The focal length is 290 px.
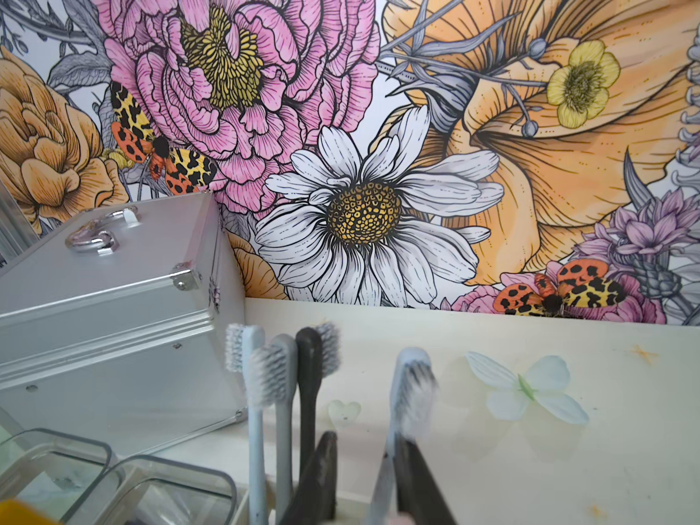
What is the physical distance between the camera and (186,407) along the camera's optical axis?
266mm

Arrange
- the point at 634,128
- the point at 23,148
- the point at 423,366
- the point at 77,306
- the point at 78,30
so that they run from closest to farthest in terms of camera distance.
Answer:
the point at 423,366 → the point at 77,306 → the point at 634,128 → the point at 78,30 → the point at 23,148

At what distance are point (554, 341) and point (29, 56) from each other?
737 mm

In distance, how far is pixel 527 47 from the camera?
274mm

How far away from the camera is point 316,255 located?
43.7 cm

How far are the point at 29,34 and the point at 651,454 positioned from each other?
78.1 cm

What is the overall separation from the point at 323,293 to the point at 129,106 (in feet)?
1.130

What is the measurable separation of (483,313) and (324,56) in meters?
0.348

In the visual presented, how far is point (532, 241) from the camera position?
35.4 centimetres

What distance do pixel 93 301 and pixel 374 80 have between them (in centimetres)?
30.8

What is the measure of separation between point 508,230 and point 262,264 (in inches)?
13.94

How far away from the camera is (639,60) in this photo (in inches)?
10.19

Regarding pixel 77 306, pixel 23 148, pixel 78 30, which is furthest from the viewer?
pixel 23 148

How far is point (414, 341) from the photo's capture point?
36.2 cm

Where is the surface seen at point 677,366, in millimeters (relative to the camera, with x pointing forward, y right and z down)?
(290, 349, 103)

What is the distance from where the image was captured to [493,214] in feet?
1.149

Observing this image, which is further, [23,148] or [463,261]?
[23,148]

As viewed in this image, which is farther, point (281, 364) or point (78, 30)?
point (78, 30)

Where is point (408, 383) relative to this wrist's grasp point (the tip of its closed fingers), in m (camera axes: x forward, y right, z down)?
(-0.012, 0.011, -0.022)

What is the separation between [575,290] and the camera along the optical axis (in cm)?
37.0

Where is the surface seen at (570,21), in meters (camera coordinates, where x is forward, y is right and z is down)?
(0.259, 0.198, -0.200)

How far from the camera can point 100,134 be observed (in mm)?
433

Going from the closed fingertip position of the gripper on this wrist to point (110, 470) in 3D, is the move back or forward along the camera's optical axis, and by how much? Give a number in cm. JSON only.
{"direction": "forward", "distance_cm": 6.2}

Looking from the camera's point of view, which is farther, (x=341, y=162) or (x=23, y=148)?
(x=23, y=148)

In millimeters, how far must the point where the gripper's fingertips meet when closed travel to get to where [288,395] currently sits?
30

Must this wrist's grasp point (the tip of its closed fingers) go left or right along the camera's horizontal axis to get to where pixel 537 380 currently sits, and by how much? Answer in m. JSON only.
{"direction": "right", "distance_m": 0.193}

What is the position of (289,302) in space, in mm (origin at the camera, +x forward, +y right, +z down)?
(463, -92, 59)
